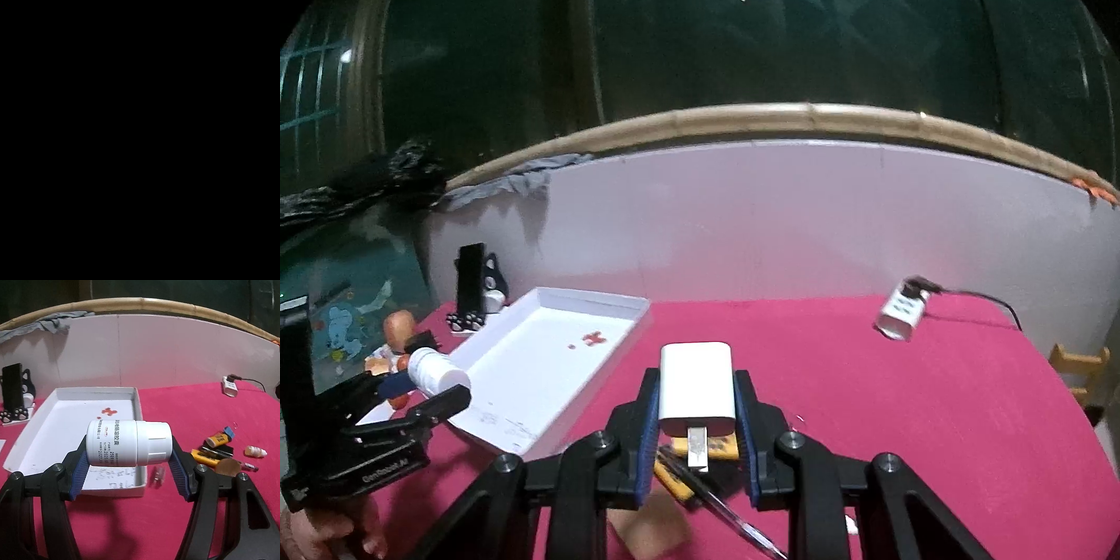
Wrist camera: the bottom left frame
[request] Would you mind estimating how wide the white pill bottle seen at x=128, y=442 is?
[reply] 33 mm
[request] How far apart are the white pill bottle seen at x=128, y=442 and the white tray seen at x=65, y=430 in real space, point to point?
[reply] 282 mm
